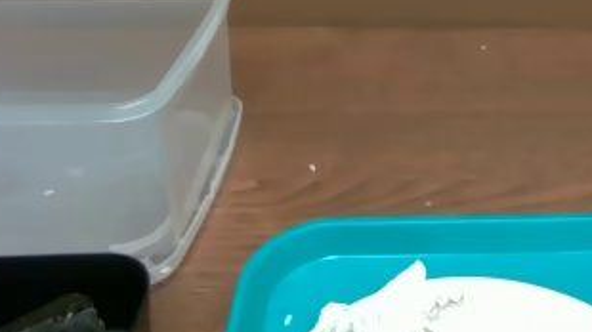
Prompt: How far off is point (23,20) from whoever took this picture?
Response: About 18.3 inches.

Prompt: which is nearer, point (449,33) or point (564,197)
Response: Point (564,197).

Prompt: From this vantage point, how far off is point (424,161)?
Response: About 16.2 inches.

